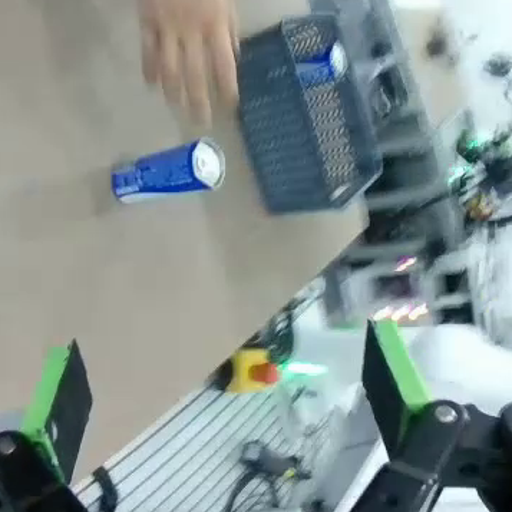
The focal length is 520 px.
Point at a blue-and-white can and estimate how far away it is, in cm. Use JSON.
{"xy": [191, 167], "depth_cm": 53.4}
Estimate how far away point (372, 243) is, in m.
2.942
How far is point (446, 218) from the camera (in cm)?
257.8
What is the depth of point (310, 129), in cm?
78.4
